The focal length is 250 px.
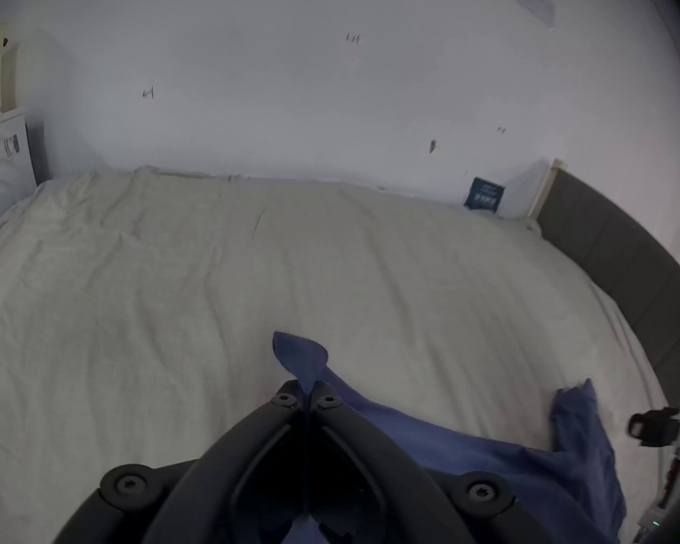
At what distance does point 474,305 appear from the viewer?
0.408m

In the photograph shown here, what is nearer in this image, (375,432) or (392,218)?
(375,432)

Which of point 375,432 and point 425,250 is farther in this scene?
point 425,250

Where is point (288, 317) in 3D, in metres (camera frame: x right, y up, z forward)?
(-0.063, -0.056, 0.305)

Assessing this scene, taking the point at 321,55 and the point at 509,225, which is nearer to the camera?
the point at 321,55

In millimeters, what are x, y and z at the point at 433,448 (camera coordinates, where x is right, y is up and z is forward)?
(96, -172, 201)

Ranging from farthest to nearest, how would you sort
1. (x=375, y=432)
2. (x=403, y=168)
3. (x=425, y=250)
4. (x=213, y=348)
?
(x=403, y=168)
(x=425, y=250)
(x=213, y=348)
(x=375, y=432)

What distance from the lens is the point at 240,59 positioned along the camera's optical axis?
1.780 feet

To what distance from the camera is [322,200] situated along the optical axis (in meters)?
0.624

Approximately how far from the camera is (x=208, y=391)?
0.679 ft

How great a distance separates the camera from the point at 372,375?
26.8cm

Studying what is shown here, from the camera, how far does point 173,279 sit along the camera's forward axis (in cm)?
30.4

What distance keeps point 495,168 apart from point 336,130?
647 millimetres

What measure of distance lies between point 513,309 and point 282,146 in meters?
0.776

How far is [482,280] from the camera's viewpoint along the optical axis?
480 mm

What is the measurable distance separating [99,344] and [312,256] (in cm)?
33.9

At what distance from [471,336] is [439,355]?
8.0 cm

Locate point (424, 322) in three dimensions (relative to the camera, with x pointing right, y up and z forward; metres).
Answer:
(0.122, -0.072, 0.350)

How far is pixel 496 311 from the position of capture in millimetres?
407

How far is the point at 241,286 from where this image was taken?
327 millimetres

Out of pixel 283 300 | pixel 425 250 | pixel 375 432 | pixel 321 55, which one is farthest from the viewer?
pixel 321 55

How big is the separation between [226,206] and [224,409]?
1.428ft

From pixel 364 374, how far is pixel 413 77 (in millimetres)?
843
